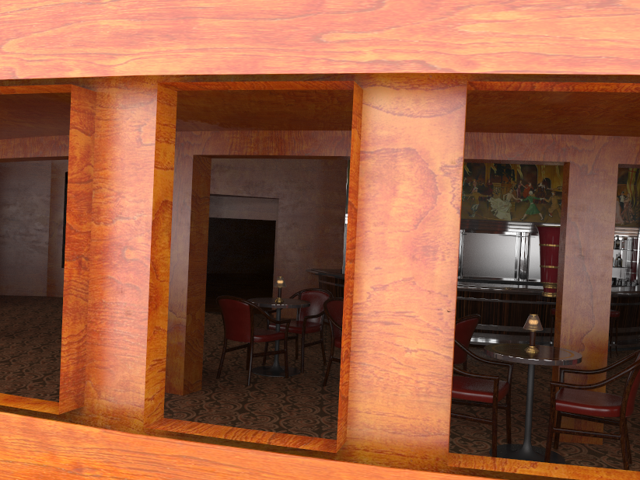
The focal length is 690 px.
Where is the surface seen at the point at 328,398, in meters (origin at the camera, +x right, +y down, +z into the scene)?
(0.08, 1.38, 6.00)

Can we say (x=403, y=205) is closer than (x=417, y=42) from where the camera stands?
No

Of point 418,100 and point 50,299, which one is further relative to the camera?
point 50,299

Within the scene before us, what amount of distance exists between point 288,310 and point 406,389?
37.8ft

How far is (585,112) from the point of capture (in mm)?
4052

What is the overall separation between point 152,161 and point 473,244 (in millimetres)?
12214

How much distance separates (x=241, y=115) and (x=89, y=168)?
1.88 metres

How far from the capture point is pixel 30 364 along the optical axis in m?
6.93

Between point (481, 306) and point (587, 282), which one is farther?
point (481, 306)

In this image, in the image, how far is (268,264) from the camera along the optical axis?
2788cm

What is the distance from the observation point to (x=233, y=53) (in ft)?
8.93

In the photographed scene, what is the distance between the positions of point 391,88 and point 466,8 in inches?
17.2

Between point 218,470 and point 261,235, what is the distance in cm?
2505

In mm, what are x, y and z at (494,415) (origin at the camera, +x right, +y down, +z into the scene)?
(1135, 1143, 4440)

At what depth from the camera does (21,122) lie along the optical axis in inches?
232

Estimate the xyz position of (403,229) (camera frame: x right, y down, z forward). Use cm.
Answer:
(34, -4, 275)

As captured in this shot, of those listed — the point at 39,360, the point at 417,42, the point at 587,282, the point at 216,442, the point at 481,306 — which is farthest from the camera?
the point at 481,306

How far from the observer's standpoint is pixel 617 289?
12044 millimetres

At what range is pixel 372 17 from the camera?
8.40 feet

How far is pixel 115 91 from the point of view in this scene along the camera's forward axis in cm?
315

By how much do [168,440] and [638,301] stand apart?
1121 cm

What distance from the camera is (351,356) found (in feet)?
9.22

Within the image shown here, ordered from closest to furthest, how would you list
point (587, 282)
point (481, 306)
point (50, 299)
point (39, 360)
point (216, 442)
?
point (216, 442) < point (587, 282) < point (39, 360) < point (481, 306) < point (50, 299)
